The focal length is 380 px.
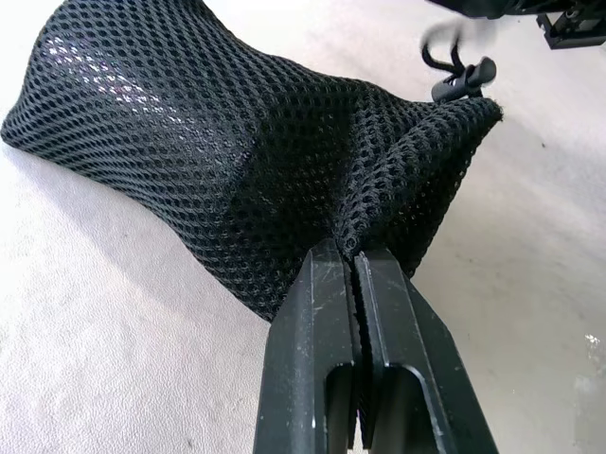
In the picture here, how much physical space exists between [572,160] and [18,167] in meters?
0.319

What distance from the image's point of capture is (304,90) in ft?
0.349

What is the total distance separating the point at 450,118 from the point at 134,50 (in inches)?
3.84

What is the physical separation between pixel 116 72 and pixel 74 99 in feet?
0.059

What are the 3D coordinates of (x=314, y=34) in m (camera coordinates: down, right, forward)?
(-0.133, 0.008, 0.252)

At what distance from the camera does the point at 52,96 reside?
0.392 feet

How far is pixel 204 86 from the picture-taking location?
108 mm

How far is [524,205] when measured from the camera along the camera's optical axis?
21.0 cm

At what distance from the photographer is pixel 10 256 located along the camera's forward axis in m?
0.112

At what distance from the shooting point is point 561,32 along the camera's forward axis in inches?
6.44

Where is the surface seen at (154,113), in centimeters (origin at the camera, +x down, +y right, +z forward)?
(-3.4, -4.4, 10.9)

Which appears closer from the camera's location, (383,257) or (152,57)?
(383,257)

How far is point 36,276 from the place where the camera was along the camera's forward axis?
0.111 m

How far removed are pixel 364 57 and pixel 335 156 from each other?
0.179 metres

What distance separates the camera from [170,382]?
0.105 metres

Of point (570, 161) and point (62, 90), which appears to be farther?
point (570, 161)

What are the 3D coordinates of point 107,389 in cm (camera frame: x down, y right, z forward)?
(4.3, -5.3, 9.9)

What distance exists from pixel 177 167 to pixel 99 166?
4.0 cm

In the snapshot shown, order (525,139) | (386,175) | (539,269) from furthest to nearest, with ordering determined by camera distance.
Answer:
(525,139) > (539,269) > (386,175)

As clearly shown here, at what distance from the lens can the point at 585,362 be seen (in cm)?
15.4

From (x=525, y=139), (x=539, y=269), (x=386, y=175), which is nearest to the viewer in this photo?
(x=386, y=175)

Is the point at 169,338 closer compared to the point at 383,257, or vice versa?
the point at 383,257
